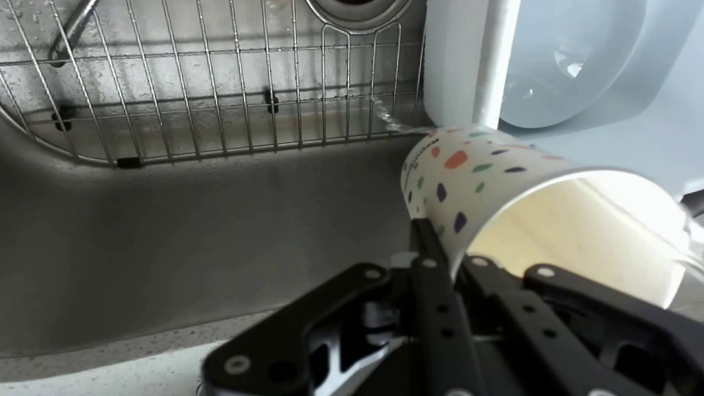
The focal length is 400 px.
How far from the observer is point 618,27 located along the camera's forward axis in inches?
17.15

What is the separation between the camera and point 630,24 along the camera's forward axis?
434 millimetres

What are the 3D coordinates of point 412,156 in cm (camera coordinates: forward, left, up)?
(21.0, -3.0, 2.3)

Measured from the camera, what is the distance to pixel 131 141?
15.96 inches

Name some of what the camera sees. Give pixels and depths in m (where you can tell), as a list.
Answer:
- wire grid (209, 83)
- cup (468, 170): 0.157 m
- clear water stream (693, 259)
- thin water trail (392, 122)

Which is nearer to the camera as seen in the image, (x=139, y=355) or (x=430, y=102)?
(x=139, y=355)

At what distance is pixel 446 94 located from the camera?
376 millimetres

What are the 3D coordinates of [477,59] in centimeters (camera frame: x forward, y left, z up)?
(27.5, -8.3, 9.6)

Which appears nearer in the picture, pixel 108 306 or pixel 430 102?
pixel 108 306

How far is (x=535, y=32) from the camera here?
1.408 feet

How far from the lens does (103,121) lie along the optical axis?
388 mm

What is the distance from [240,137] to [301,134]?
0.219 ft

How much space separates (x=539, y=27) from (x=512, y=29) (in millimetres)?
221

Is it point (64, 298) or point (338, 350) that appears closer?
point (338, 350)

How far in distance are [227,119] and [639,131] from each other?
0.462m

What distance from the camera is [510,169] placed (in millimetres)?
143

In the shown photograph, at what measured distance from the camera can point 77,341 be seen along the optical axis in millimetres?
270

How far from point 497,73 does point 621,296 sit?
188 mm
